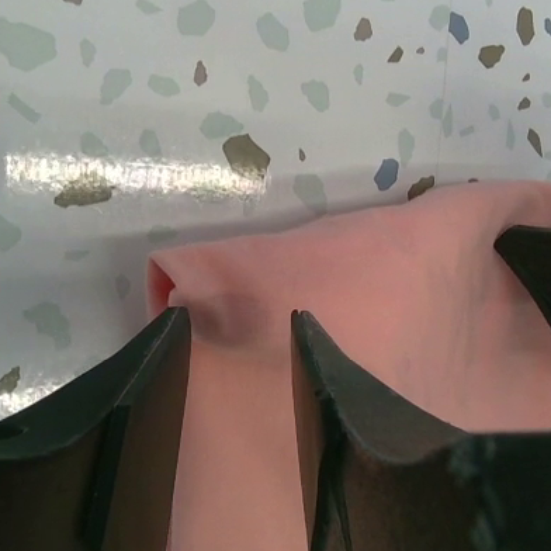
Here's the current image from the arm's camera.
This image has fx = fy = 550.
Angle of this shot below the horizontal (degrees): 58°
